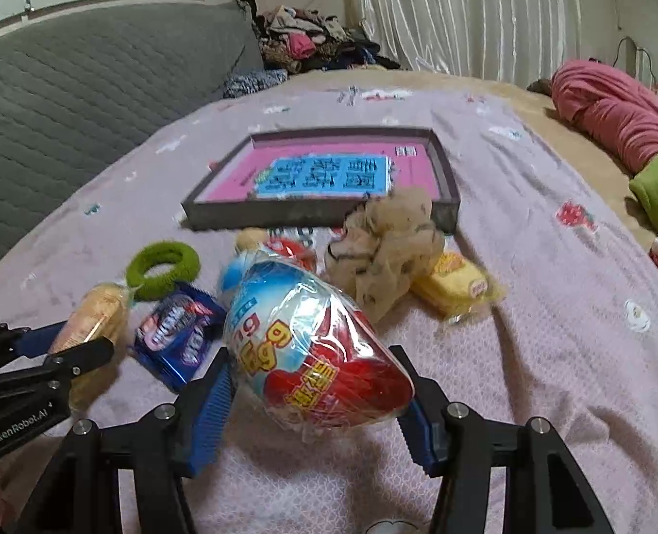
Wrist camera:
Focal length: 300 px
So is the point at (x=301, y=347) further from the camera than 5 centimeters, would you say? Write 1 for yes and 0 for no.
1
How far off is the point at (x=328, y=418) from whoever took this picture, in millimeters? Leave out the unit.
84
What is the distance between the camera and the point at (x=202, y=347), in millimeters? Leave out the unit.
183
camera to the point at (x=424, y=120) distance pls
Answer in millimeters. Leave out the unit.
499
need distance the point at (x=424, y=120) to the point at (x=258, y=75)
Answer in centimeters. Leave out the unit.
105.6
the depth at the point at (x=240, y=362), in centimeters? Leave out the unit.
9.3
